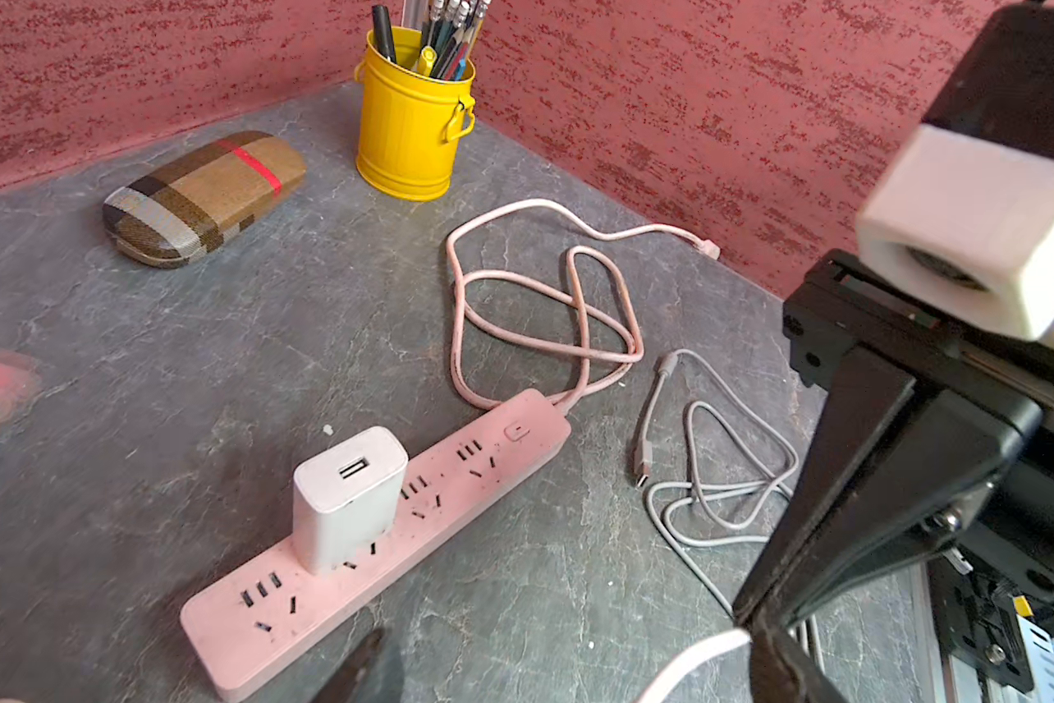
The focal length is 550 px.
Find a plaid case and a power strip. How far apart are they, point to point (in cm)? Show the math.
Plaid case: pixel (171, 218), depth: about 37.7 cm
Power strip: pixel (254, 622), depth: about 24.6 cm
Offset across the image: about 23.5 cm
Depth offset = 37.7 - 24.6 = 13.1 cm
Straight-line distance = sqrt(offset across the image^2 + depth offset^2) = sqrt(23.5^2 + 13.1^2) = 26.9 cm
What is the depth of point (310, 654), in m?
0.269
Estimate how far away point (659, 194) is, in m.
0.755
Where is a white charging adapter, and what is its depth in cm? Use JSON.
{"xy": [352, 478], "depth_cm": 24.4}
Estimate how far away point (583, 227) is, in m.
0.599
